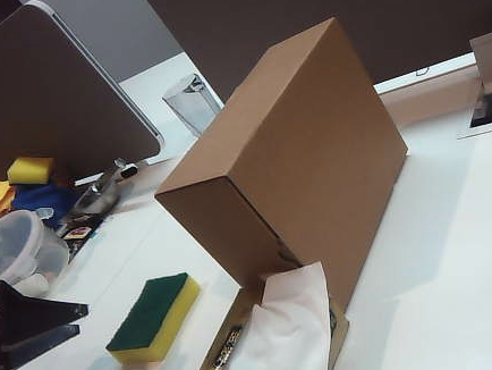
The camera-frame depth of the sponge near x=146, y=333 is 56.3 cm.
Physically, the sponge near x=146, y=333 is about 11.7 cm in length.
